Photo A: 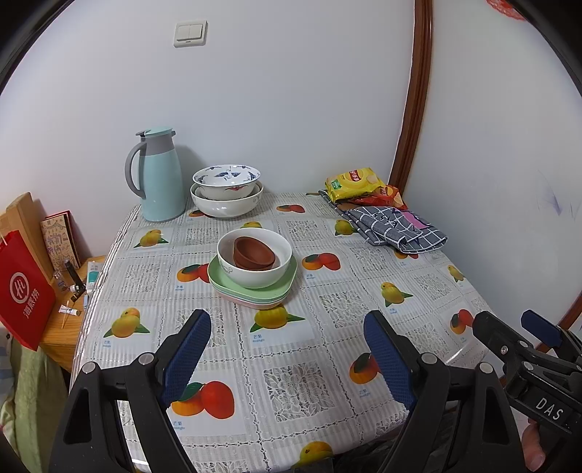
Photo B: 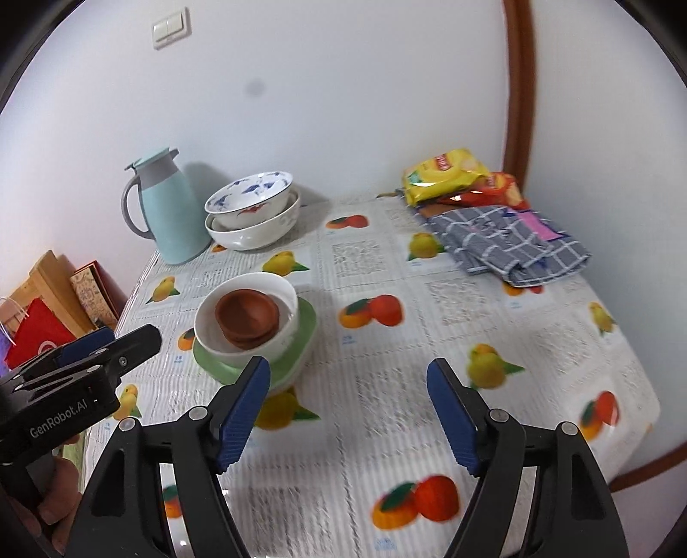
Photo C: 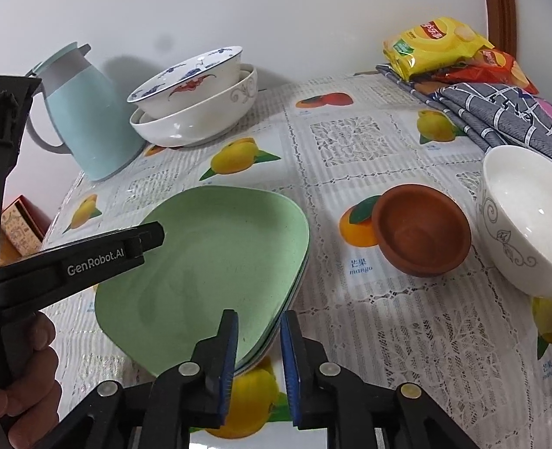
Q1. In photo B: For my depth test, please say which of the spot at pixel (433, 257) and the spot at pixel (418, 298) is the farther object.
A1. spot at pixel (433, 257)

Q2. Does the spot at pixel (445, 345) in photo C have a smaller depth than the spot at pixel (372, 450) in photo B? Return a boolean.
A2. True

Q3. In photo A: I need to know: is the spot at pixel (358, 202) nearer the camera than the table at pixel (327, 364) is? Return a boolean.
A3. False

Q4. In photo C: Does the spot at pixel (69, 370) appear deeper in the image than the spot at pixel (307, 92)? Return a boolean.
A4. False

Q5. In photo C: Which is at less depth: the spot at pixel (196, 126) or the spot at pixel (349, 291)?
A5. spot at pixel (349, 291)

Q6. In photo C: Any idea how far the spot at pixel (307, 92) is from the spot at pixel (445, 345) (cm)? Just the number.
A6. 39

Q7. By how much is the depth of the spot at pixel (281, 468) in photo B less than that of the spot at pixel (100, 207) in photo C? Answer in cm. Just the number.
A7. 10

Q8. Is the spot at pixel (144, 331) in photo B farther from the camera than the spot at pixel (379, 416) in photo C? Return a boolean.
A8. True

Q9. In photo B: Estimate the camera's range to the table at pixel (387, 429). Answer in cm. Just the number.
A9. 24

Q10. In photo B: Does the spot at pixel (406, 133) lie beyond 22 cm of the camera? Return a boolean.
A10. True

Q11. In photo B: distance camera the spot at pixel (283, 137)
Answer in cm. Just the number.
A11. 49

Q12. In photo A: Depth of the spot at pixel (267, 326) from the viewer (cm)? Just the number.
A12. 33

